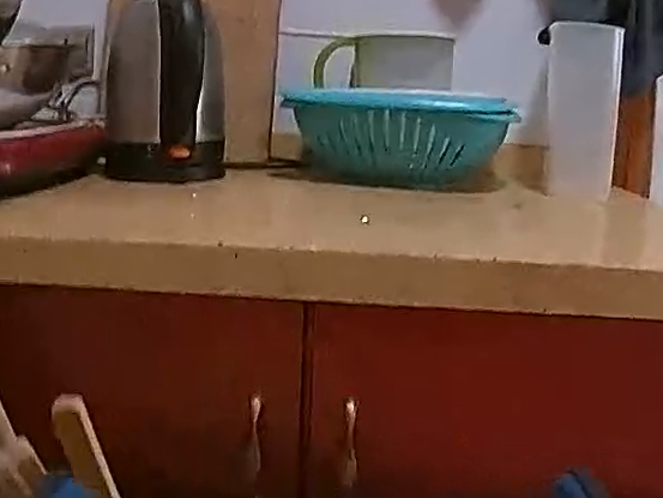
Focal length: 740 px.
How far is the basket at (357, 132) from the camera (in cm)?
86.1
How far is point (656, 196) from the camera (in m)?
1.240
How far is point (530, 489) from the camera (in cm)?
58.1
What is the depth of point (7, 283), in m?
0.559
